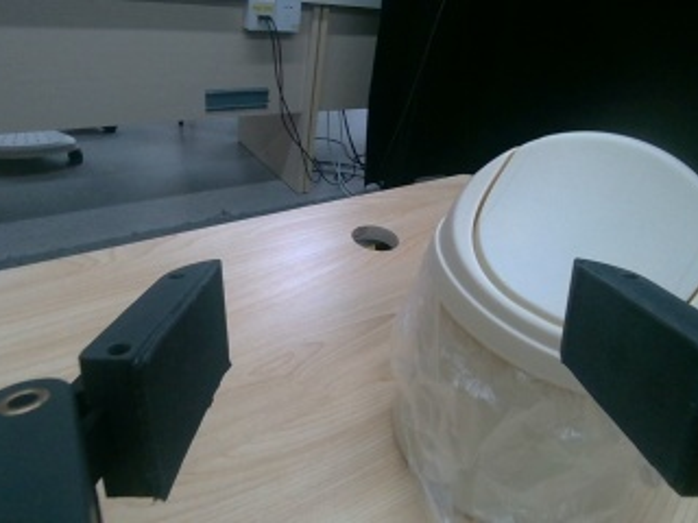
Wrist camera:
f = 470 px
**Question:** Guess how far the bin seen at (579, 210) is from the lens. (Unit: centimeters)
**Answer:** 20.0cm

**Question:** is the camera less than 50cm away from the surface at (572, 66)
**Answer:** No

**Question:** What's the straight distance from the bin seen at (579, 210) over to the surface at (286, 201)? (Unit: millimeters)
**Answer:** 1613mm

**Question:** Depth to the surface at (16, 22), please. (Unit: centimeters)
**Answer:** 107.5cm

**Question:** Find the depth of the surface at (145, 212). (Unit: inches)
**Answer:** 61.2in

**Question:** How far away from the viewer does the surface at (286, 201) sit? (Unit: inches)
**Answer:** 69.5in

